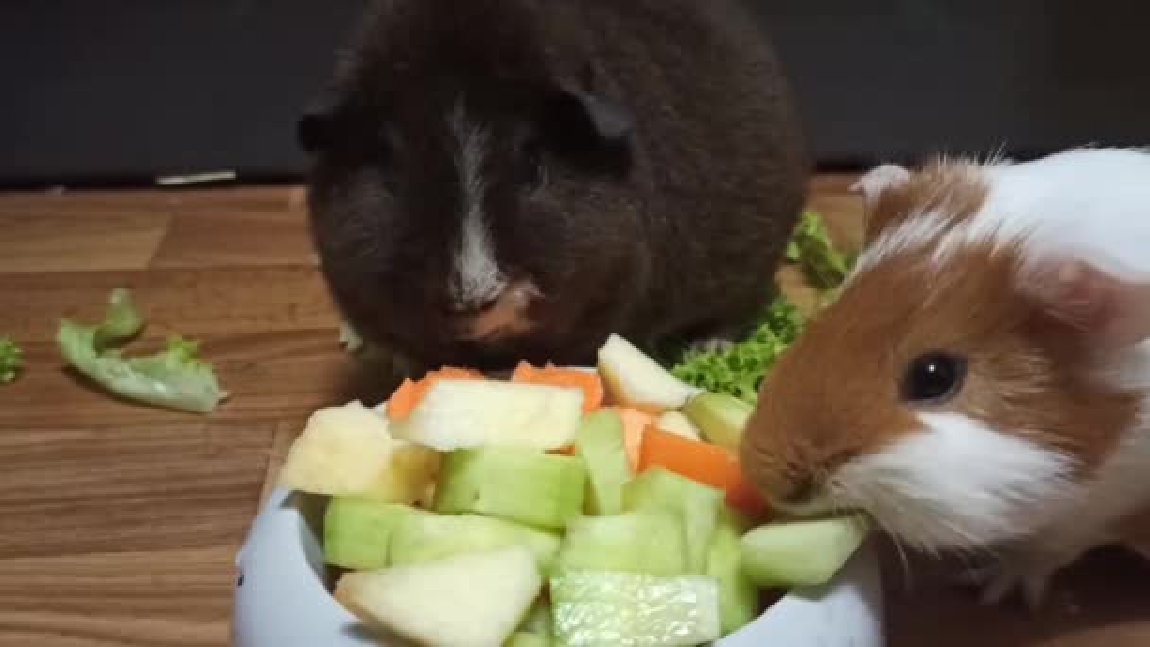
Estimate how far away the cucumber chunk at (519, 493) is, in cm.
17.5
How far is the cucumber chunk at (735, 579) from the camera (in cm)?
17.1
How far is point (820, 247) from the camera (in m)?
0.340
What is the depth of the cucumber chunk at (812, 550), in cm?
16.6
